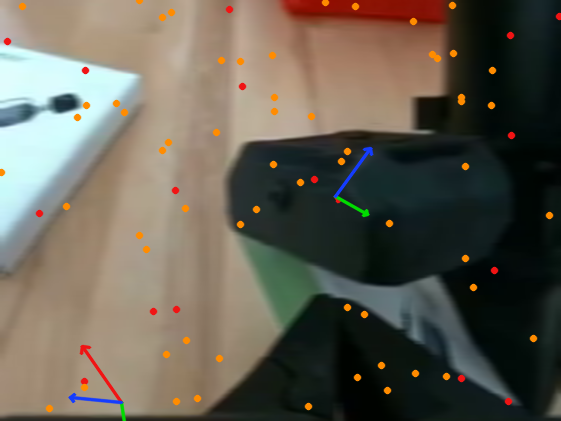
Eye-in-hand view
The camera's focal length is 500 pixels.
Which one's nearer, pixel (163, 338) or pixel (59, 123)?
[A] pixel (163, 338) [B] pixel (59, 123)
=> A
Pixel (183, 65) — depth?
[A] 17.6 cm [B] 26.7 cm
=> B
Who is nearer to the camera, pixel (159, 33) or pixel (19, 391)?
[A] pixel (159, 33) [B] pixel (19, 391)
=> B
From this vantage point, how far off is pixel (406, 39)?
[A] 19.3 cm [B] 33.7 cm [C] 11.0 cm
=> B
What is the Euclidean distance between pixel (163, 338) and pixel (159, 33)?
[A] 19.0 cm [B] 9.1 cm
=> A
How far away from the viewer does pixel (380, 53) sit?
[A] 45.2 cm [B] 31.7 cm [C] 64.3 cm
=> B
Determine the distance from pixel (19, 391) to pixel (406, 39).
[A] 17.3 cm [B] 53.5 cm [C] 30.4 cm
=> C
